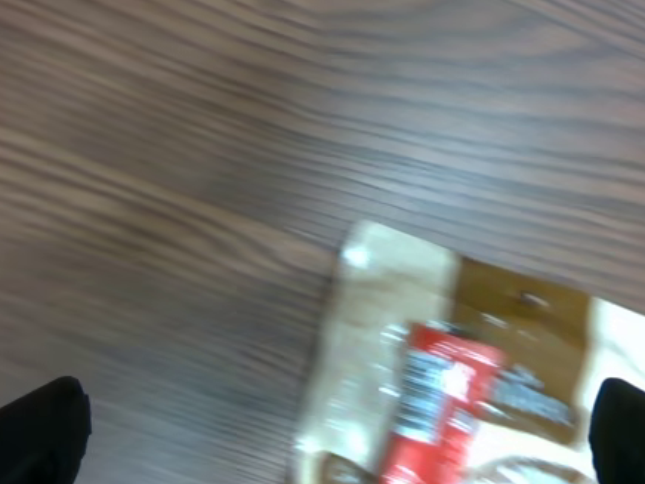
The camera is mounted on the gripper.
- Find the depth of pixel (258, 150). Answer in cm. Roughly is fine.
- 20 cm or so.
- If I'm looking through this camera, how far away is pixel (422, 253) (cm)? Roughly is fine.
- I'd estimate 20 cm.
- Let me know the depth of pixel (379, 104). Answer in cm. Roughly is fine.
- About 20 cm from the camera.
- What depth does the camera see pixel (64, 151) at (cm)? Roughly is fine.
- About 20 cm from the camera.
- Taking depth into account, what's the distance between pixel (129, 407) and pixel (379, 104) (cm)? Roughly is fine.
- About 17 cm.
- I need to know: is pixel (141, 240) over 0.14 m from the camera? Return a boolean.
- True
